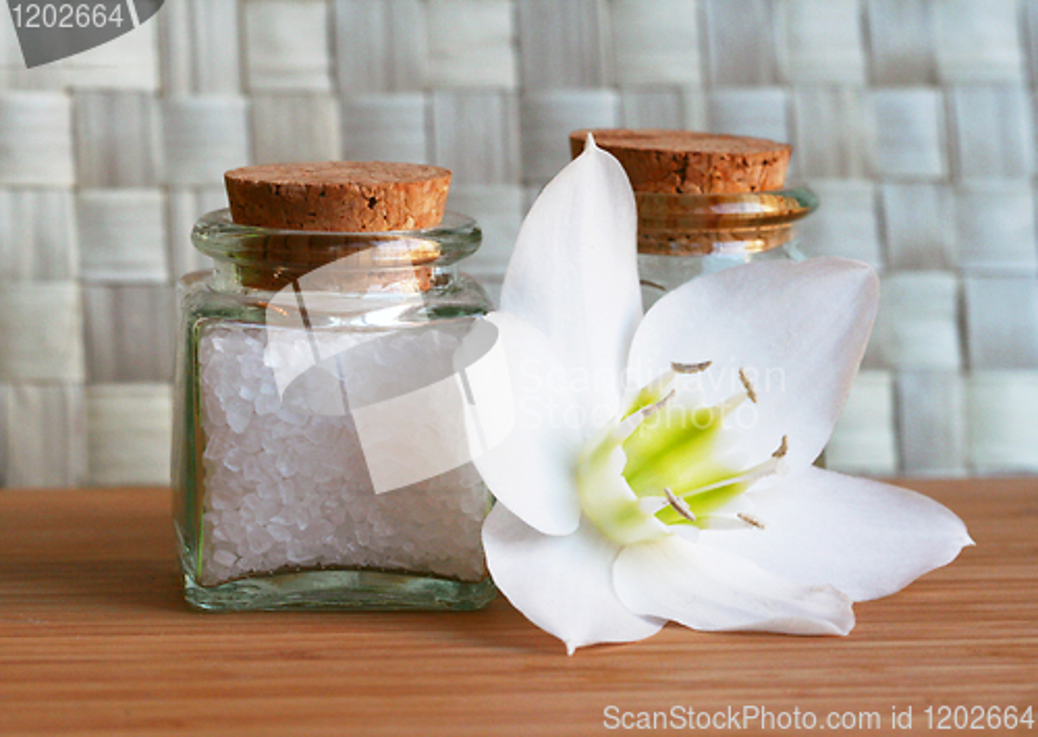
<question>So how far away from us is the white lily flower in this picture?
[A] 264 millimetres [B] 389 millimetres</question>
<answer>A</answer>
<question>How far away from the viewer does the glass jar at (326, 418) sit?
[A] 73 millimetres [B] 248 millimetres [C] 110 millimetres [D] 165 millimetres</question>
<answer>B</answer>
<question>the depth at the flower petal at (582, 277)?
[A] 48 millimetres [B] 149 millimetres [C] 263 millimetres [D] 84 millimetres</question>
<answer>C</answer>
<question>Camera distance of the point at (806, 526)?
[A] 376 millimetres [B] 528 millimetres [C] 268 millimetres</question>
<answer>C</answer>
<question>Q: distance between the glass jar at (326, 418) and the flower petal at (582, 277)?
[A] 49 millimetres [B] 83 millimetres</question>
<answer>A</answer>
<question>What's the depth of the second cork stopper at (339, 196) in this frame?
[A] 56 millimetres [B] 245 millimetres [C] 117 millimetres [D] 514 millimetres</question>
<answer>B</answer>
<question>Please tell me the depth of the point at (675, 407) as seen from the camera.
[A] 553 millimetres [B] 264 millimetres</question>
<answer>B</answer>
